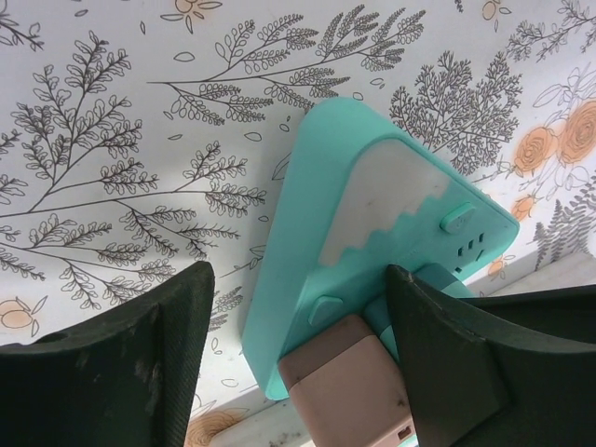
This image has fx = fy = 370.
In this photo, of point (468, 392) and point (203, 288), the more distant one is point (203, 288).
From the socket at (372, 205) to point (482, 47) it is 10.9 cm.
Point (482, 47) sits 16.7 cm from the camera.
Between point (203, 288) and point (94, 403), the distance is 6.9 cm.
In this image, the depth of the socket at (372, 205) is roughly 11.9 cm.
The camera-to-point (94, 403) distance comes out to 6.5 cm.
